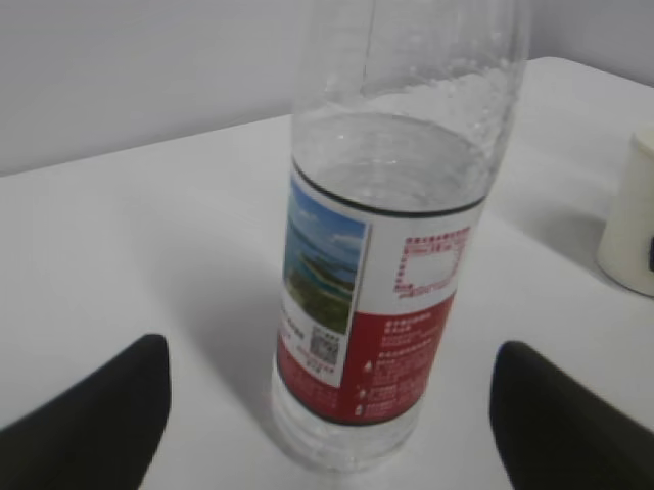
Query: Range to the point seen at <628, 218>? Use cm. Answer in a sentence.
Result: The point seen at <628, 218> appears at a camera distance of 35.5cm.
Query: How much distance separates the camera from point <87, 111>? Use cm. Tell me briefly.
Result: By my estimate, point <87, 111> is 39.5cm from the camera.
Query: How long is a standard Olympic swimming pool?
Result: A standard Olympic swimming pool is 50 metres long.
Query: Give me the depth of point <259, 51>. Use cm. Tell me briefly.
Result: The estimated depth of point <259, 51> from the camera is 47.5cm.
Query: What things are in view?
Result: Clear labelled bottle, pale rounded object, white surface, two dark gripper fingers
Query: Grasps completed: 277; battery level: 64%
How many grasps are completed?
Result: 277 grasps
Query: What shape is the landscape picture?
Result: The landscape picture is roughly rectangular.
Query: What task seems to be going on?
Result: Reaching to grasp a bottle
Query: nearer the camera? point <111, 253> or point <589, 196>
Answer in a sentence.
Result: Of point <589, 196> and point <111, 253>, the one nearer the lens is point <111, 253>.
